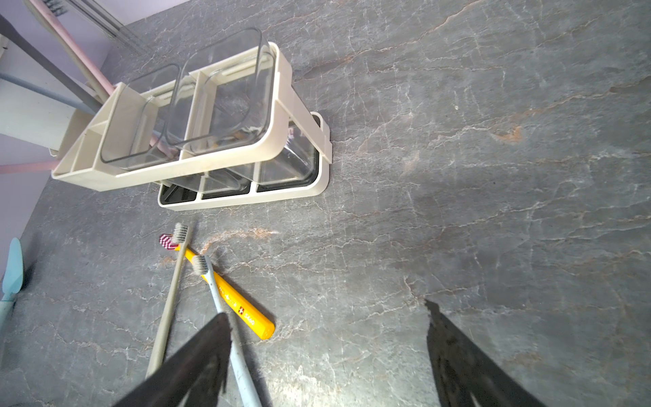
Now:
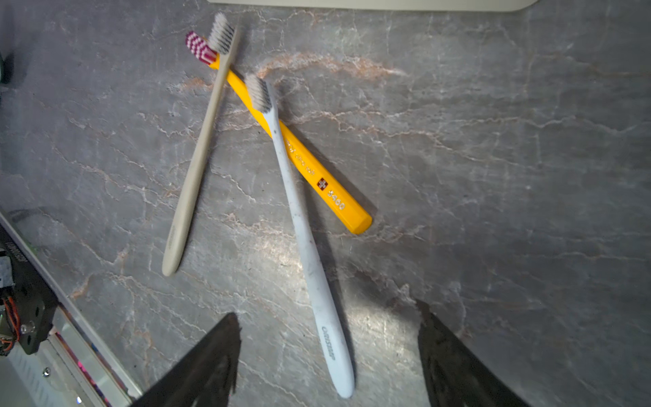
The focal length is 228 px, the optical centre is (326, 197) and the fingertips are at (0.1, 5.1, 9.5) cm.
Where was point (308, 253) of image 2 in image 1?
[235, 362]
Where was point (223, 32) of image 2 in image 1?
[180, 232]
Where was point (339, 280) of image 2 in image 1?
[263, 378]
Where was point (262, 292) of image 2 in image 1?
out of view
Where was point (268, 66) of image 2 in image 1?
[209, 241]
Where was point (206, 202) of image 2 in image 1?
[173, 345]
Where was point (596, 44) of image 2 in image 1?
[352, 203]
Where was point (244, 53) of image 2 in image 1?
[196, 236]
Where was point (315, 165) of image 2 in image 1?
[237, 298]
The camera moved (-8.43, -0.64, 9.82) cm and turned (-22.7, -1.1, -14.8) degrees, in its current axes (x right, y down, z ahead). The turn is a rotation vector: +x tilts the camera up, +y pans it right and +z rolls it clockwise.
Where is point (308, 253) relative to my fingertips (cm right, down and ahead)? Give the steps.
Same point in image 1: (235, 362)
Lens distortion: small
Without the rotation = (235, 362) rotated by (22.7, 1.1, 14.8) degrees = (231, 229)
Parallax in x = 231 - 308 = -77 px
Pixels from centre = 231 - 326 = -95 px
Depth = (focal length × move right - pixels from centre × move ahead) / parallax = (228 × (-8.43) - (-95) × 9.82) / (-77) = (-1922.04 - (-932.9)) / (-77) = -989.14 / (-77) = 12.8 cm
Right of the camera ≈ -1.0 cm
Down from the camera ≈ 2.9 cm
From the fingertips = (right, down, depth) - fingertips = (-1.0, 2.9, 12.8) - (0.1, 5.1, 9.5) = (-1.1, -2.2, 3.3) cm
Between the fingers? no
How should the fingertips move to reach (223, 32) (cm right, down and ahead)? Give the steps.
Same point in image 1: (180, 232)
Lens distortion: small, but non-square pixels can throw off triangulation
Estimated depth ≈ 15.0 cm
Right of the camera ≈ -6.8 cm
Down from the camera ≈ -10.1 cm
From the fingertips = (right, down, depth) - fingertips = (-6.8, -10.1, 15.0) - (0.1, 5.1, 9.5) = (-6.9, -15.2, 5.5) cm
Between the fingers? no
